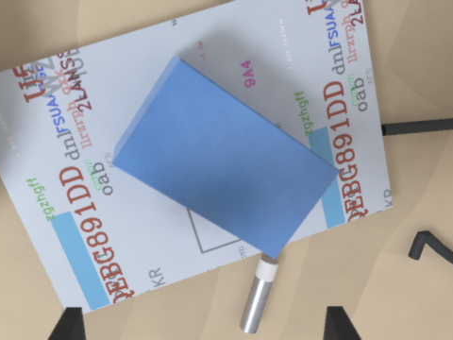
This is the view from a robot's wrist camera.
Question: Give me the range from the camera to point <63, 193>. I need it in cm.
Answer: approximately 18.8 centimeters

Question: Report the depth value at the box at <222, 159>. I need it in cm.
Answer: approximately 16.6 centimeters

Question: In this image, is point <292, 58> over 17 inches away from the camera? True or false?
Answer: false

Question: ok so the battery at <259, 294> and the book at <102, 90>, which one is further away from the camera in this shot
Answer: the battery

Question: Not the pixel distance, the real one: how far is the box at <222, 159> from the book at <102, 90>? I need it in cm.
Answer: approximately 6.2 centimeters

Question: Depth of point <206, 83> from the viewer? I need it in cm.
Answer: approximately 15.6 centimeters

